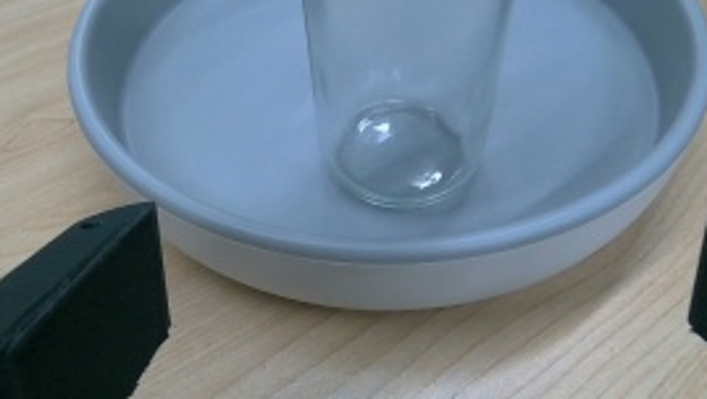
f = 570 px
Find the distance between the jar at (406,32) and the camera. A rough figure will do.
0.14 m
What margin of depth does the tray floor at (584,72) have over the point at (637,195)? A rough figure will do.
0.08 m
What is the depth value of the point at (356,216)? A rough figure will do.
0.20 m
